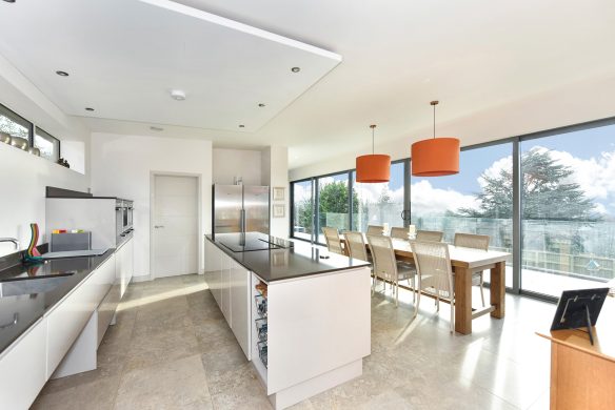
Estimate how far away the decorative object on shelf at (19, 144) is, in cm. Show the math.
Edges: (10, 139), (29, 146)
Actual span ~ 17.3 cm
Apparent span = sqrt((29 - 10)**2 + (146 - 139)**2) = 20 px
Focal length ~ 280 px
Distance from the camera = focal length * actual span / apparent span = 280 * 17.3 / 20 = 242.2 cm
